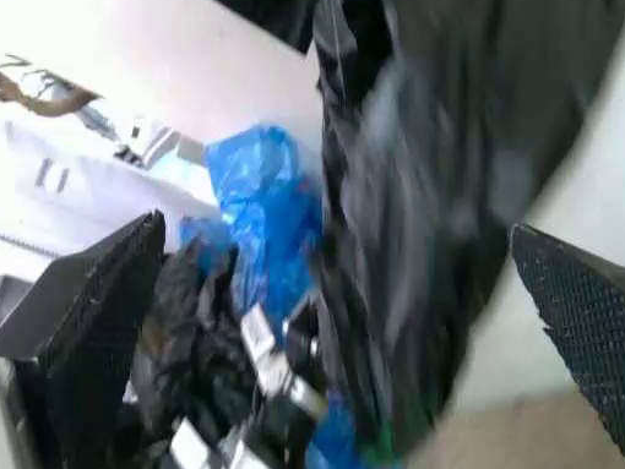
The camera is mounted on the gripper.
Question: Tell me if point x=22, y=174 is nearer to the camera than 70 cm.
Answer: No

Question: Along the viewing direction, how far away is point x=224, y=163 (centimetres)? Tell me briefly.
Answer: The distance from the camera to point x=224, y=163 is 80.1 cm.

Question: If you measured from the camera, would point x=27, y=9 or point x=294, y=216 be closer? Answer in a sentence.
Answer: When point x=27, y=9 and point x=294, y=216 are compared by distance to the camera, the closer is point x=27, y=9.

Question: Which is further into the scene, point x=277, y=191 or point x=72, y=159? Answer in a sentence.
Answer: Comparing point x=72, y=159 and point x=277, y=191, the more distant object is point x=72, y=159.

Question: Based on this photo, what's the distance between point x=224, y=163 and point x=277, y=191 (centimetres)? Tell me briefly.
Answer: Straight-line distance, point x=224, y=163 to point x=277, y=191: 12.4 cm.

